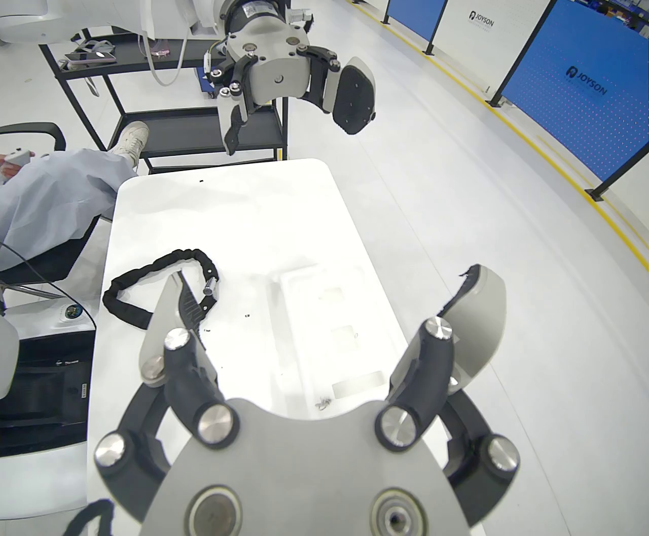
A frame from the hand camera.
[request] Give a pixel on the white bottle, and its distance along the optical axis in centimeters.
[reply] This image doesn't seem to have a white bottle in it.
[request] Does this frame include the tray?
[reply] yes
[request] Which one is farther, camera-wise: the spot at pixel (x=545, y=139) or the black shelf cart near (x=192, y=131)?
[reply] the spot at pixel (x=545, y=139)
